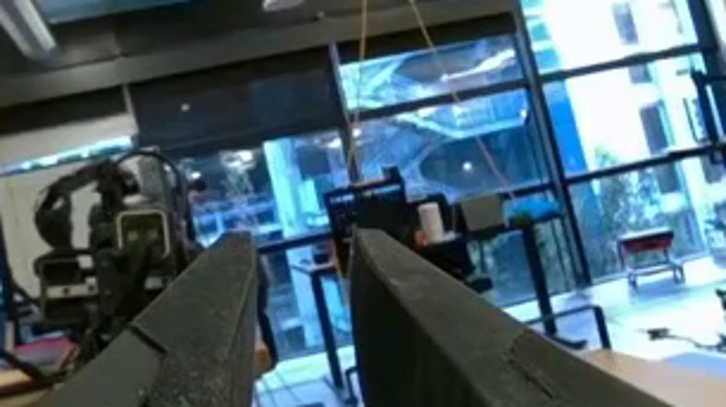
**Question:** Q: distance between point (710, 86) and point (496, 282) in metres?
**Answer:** 1.75 meters

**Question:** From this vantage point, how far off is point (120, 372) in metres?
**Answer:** 0.07 meters

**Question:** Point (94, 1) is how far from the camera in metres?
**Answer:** 4.05 meters

